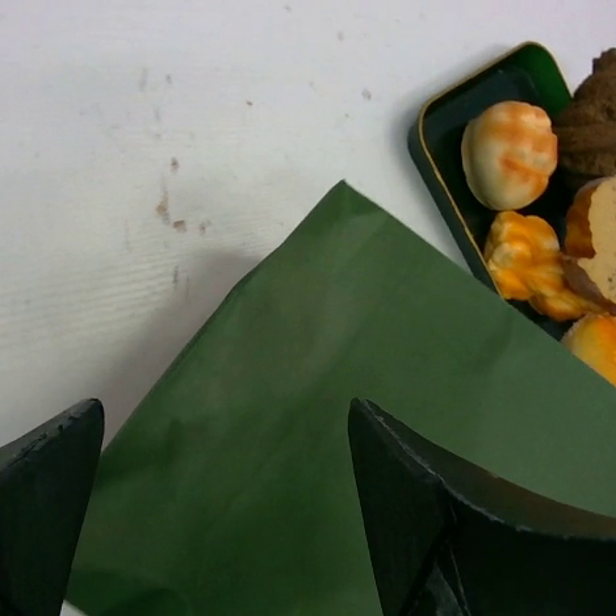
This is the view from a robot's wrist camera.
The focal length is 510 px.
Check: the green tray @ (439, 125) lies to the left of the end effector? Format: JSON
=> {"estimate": false}
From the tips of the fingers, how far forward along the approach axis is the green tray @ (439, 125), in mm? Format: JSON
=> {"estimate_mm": 300}
